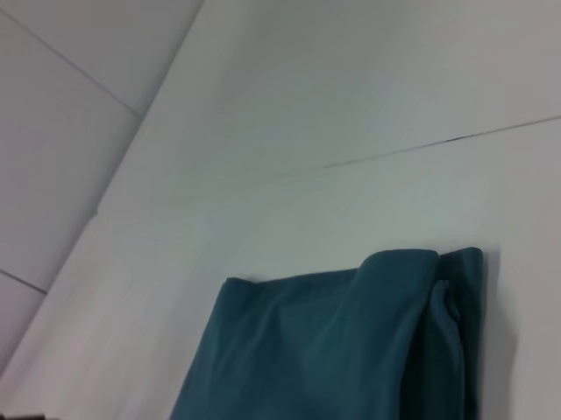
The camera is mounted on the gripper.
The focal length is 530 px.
Operator: From the camera, how far is pixel x=108, y=395? Tell me briefly.
Robot: Close to 61.2cm.
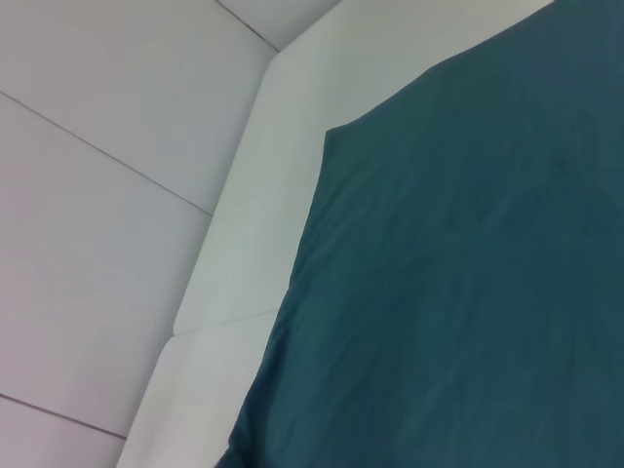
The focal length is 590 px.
Operator: From the camera, how far is pixel x=178, y=180? Tell me briefly.
Robot: Close to 101.0cm.
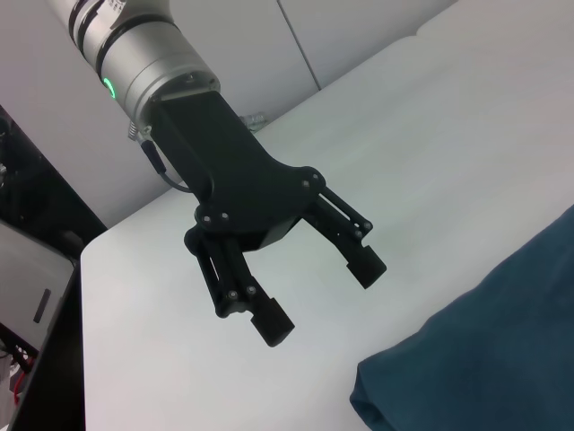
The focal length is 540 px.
Operator: From the camera, how far is pixel x=557, y=63? Tell me briefly.
Robot: Close to 58.6cm.
